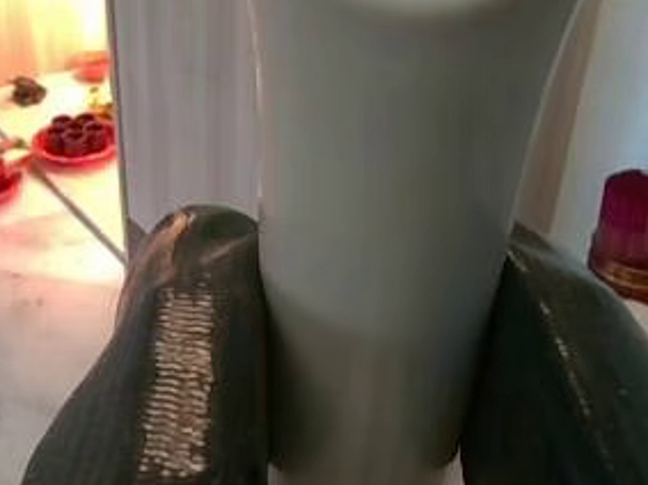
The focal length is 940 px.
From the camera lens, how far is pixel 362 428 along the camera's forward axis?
0.085m

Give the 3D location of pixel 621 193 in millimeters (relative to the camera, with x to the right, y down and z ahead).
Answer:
(327, -55, 1036)

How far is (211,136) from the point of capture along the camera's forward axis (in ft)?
3.419

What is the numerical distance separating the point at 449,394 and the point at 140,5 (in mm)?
1054

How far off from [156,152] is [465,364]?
3.680 ft

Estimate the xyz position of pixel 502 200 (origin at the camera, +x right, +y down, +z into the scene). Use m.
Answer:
(0.014, -0.003, 0.074)

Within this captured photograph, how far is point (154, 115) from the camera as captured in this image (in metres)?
1.147

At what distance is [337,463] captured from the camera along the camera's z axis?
0.088 m

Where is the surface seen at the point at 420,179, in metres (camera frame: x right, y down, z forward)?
(0.007, -0.005, 0.068)

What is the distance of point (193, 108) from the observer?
1056mm

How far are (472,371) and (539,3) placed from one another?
0.036 metres

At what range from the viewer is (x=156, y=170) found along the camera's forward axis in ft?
3.918

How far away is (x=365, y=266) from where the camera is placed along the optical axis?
73 millimetres

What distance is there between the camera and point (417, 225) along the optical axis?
2.78 inches

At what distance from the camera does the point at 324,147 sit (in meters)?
0.068
